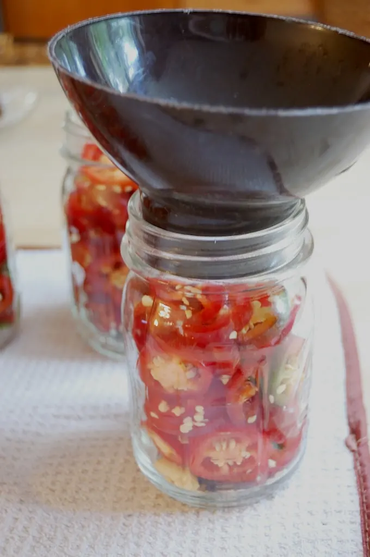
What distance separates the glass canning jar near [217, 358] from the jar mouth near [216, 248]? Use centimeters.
Somewhere around 5.4 centimeters.
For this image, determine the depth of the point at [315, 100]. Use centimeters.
Estimated at 40.0 centimeters.
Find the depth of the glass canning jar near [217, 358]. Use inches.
The depth is 16.1 inches.
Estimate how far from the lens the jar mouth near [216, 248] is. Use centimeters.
The camera is 38.9 centimeters from the jar mouth near [216, 248].
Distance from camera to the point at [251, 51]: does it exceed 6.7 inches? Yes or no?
yes
